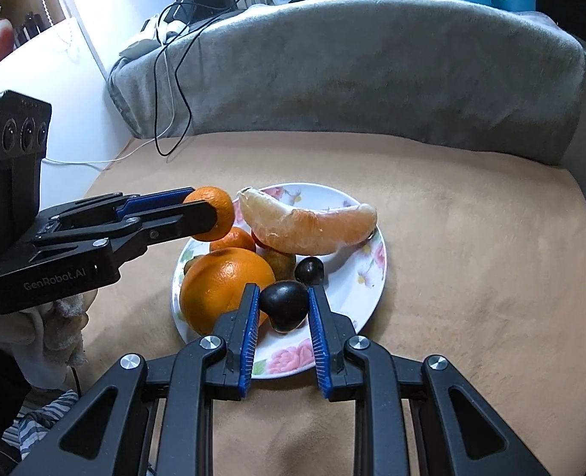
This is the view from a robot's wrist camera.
The plate at 369,294 has a depth from the camera of seventeen centimetres.
Of the two, the surface at 146,283 and the peeled pomelo segment at 304,227, the one nearest the camera is the peeled pomelo segment at 304,227.
Measured from the camera, the closer of the dark plum at 284,304 and the round tan table at 471,255 is the dark plum.
The real-world distance between the surface at 389,171 and the surface at 117,135 is approximately fifty-nine centimetres.
